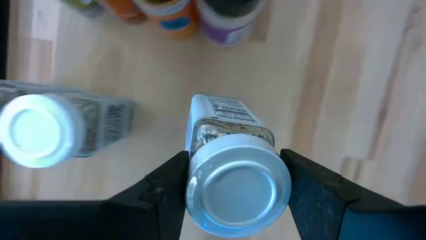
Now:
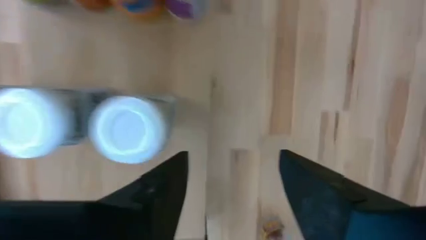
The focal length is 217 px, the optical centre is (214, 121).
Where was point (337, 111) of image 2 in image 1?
[360, 159]
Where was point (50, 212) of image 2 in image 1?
on the gripper
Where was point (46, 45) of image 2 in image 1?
[78, 47]
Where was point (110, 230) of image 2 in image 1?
on the gripper
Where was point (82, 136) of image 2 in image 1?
[93, 149]
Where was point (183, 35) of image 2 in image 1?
[213, 58]
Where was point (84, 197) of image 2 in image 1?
hidden
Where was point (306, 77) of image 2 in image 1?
[332, 118]
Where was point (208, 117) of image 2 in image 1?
hidden
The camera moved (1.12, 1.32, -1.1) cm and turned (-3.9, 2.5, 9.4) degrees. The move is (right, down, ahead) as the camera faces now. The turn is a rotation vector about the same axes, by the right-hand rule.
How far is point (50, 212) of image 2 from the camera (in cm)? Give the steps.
Match in image 1: it moves with the camera, so can't triangulate
Estimated depth ≈ 3.5 cm
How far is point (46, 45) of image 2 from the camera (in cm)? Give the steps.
Match in image 1: (78, 47)
Lens distortion: small
Without the rotation = (78, 47) rotated by (3.9, -2.5, -9.4) degrees = (49, 53)
Parallax in y = 53 - 45 = 8 px, too small to triangulate
Estimated depth ≈ 22.2 cm
